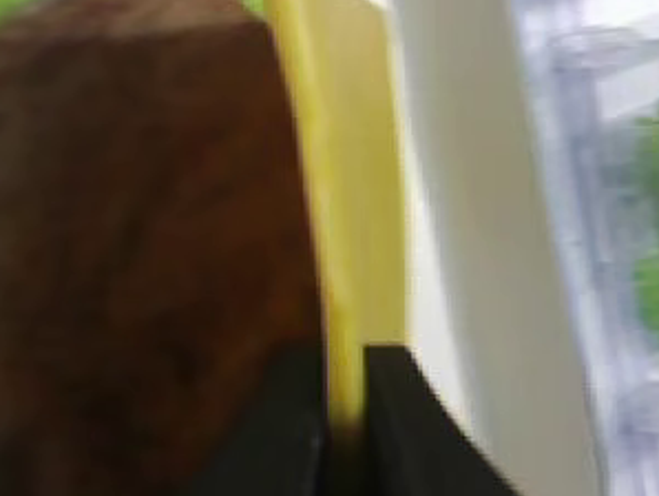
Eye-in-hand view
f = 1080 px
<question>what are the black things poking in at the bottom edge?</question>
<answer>the gripper's fingers</answer>
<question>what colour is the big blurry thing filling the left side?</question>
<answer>dark brown</answer>
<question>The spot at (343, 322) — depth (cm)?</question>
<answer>10.8 cm</answer>
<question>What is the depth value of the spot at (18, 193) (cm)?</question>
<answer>13.1 cm</answer>
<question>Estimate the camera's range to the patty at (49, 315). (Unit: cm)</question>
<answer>13.4 cm</answer>
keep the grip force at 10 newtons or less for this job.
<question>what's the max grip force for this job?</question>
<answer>10 newtons</answer>
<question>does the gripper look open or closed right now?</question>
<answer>mostly closed</answer>
